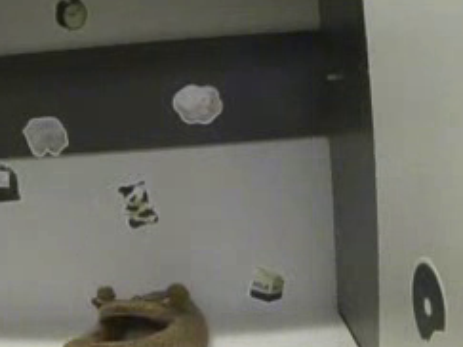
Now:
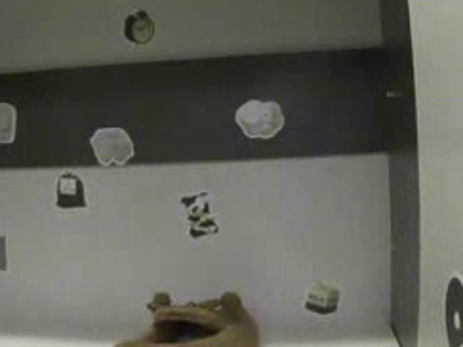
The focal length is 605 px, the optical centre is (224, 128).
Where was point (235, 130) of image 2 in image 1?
[172, 116]
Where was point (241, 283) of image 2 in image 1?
[184, 273]
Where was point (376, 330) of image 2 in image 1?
[322, 316]
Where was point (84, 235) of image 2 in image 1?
[20, 229]
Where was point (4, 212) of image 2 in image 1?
out of view
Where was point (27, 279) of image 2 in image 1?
out of view
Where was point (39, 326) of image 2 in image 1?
out of view
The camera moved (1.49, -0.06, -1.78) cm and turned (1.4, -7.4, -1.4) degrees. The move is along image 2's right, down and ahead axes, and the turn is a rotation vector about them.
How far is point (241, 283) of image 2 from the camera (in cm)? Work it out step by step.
Same point in image 1: (184, 273)
Lens distortion: too large to triangulate
Depth: about 65.3 cm
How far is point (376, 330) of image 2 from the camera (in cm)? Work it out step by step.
Same point in image 1: (322, 316)
Lens distortion: too large to triangulate
Depth: about 60.3 cm
